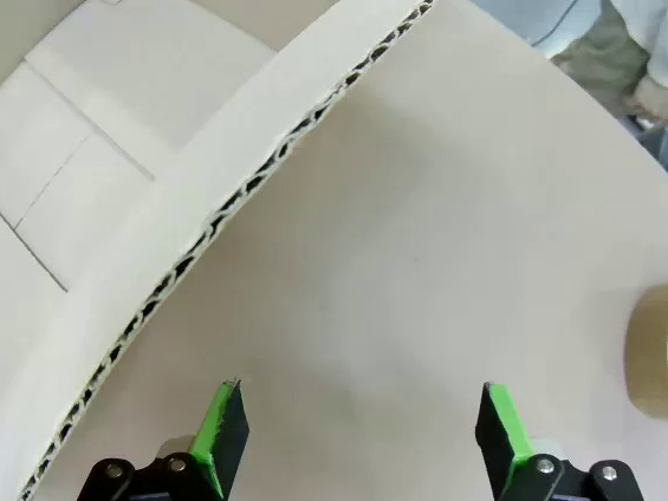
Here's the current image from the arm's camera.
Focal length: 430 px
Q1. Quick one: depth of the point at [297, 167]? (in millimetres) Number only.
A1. 270

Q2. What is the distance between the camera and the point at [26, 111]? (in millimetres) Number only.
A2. 262

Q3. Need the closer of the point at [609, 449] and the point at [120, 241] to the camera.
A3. point at [120, 241]

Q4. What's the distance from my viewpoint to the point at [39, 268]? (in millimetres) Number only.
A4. 240

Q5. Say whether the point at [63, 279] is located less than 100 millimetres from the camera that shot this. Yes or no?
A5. No.

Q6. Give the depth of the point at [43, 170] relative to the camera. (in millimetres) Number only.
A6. 254

